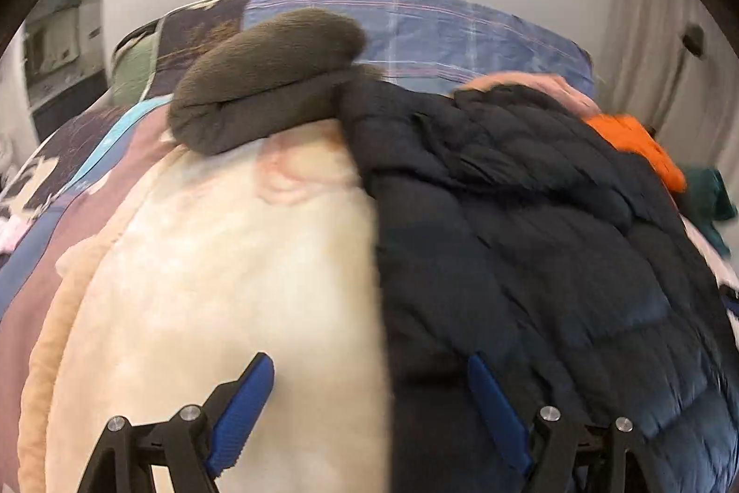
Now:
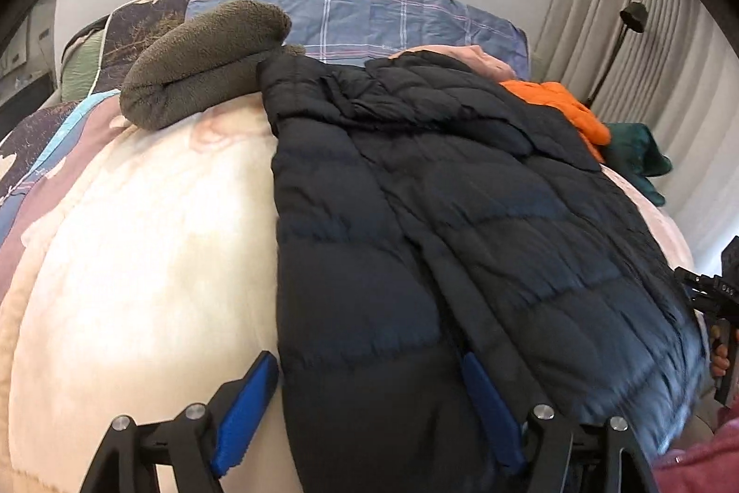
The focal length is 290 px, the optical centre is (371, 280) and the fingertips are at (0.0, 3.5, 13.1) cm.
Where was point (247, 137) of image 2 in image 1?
[327, 189]
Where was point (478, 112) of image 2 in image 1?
[591, 177]
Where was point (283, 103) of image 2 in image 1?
[377, 151]
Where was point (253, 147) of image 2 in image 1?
[338, 207]
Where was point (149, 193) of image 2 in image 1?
[207, 256]
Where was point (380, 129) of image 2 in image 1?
[488, 193]
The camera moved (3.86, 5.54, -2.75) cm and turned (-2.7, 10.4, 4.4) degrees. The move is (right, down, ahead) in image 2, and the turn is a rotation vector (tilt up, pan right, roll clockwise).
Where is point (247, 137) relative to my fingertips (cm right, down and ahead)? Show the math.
Match in image 1: (327, 189)
Lens distortion: too large to triangulate
Depth ≈ 22.5 cm
Right of the camera ≈ -11.4 cm
Down from the camera ≈ -13.1 cm
Offset = (right, down, depth) - fingertips = (-11.4, -13.1, 22.5) - (0.0, 3.5, 13.1) = (-11.4, -16.6, 9.4) cm
Between the fingers? no
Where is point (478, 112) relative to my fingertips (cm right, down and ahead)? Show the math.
Match in image 1: (591, 177)
Lens distortion: too large to triangulate
Depth ≈ 23.5 cm
Right of the camera ≈ 10.5 cm
Down from the camera ≈ -16.5 cm
Offset = (right, down, depth) - fingertips = (10.5, -16.5, 23.5) - (0.0, 3.5, 13.1) = (10.5, -20.0, 10.4) cm
Between the fingers? no
